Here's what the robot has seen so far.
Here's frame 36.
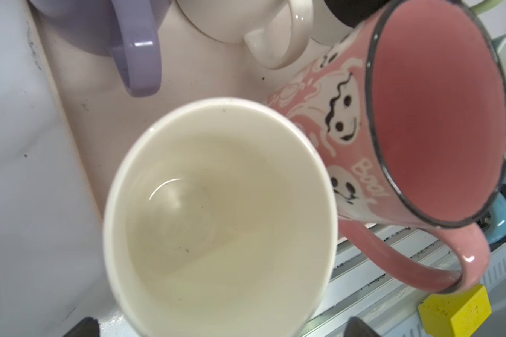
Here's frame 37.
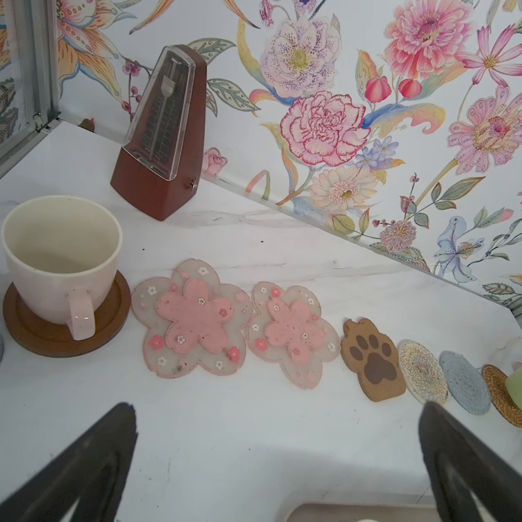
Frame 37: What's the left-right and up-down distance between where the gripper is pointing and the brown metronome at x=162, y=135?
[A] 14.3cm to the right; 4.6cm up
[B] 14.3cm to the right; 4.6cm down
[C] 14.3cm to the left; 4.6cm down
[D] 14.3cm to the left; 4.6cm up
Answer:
[D]
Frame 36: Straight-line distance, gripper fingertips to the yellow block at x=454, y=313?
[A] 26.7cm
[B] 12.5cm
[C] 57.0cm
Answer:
[A]
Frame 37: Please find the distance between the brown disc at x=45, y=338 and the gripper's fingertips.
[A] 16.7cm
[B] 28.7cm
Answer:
[B]
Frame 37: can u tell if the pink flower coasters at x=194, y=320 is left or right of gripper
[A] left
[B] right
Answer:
[A]
